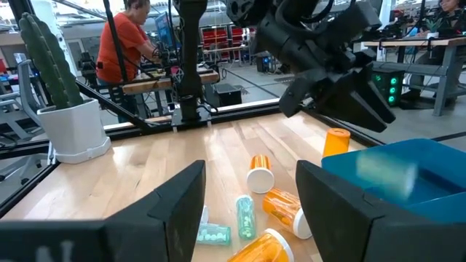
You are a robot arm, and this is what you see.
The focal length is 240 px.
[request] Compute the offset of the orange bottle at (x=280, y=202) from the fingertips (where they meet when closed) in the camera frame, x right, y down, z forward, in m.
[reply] [0.055, 0.080, 0.212]
